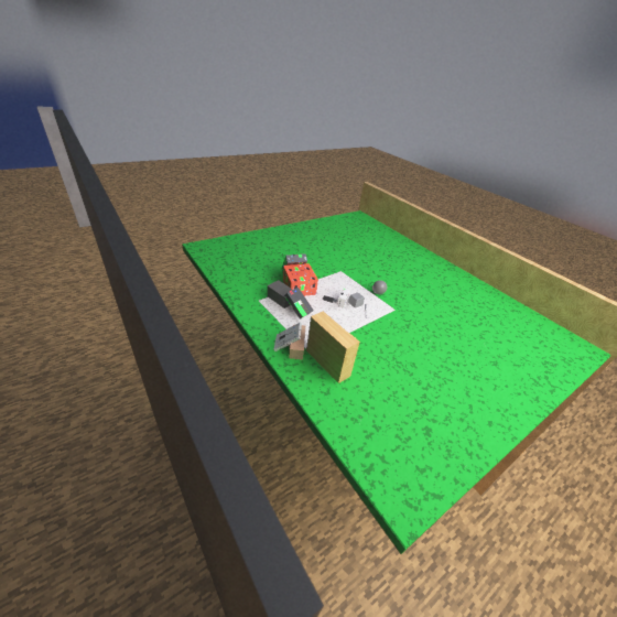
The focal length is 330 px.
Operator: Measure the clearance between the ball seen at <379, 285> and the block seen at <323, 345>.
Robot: 28.2 centimetres
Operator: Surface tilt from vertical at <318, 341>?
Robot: 0°
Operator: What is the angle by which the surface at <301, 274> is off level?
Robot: 0°
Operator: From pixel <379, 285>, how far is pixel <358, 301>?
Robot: 9.5 centimetres
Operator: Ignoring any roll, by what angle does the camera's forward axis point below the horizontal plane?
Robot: 38°
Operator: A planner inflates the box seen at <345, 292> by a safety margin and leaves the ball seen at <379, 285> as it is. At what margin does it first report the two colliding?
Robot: 8.1 centimetres
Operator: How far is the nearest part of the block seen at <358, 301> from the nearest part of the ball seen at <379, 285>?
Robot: 6.3 centimetres
